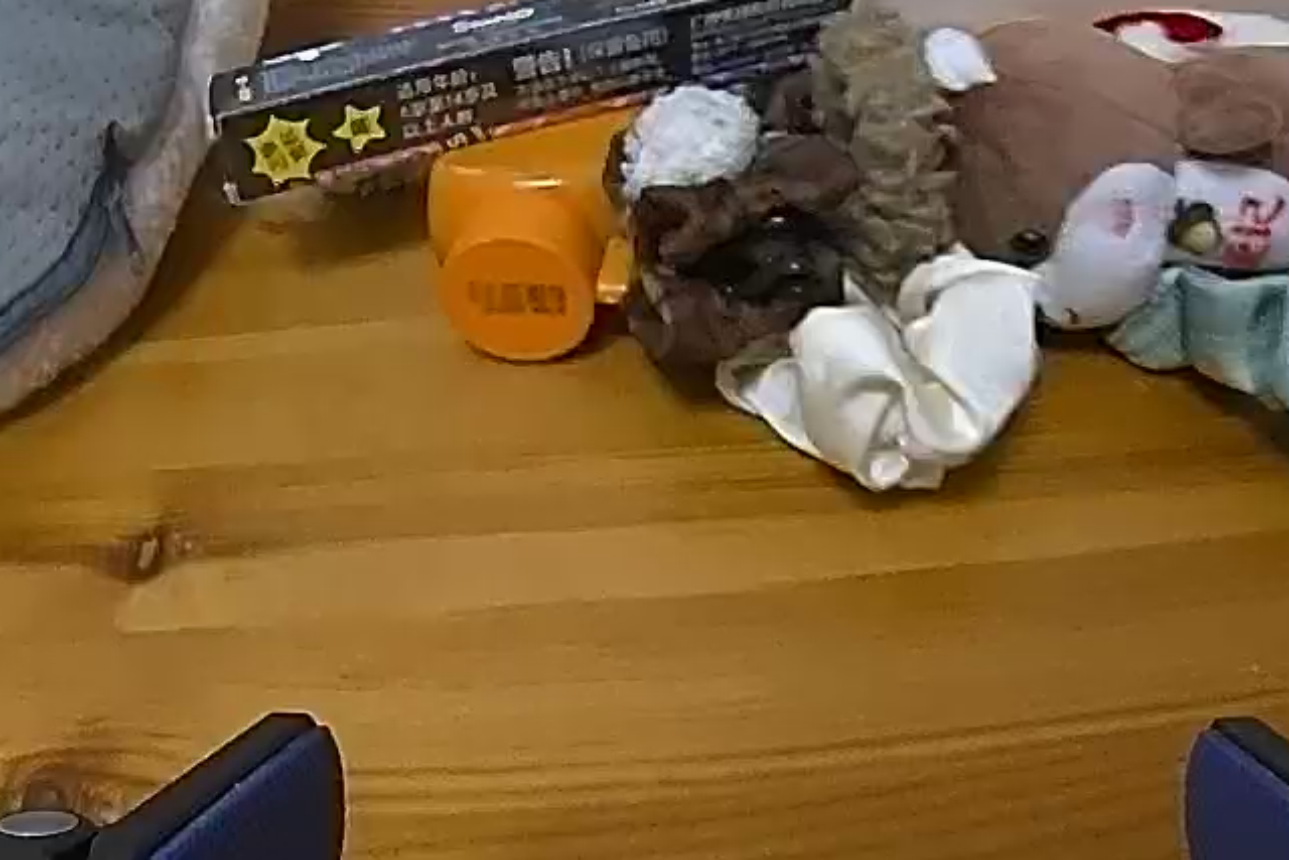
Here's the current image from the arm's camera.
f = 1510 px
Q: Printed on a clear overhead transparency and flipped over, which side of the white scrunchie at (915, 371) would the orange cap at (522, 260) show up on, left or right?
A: Right
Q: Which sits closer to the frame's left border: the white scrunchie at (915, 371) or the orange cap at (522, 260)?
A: The orange cap
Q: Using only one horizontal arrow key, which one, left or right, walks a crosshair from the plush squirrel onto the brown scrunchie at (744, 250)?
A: Left
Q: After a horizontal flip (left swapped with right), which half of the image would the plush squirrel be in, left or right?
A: Left
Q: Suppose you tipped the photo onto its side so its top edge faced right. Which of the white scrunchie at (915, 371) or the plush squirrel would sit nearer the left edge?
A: The white scrunchie
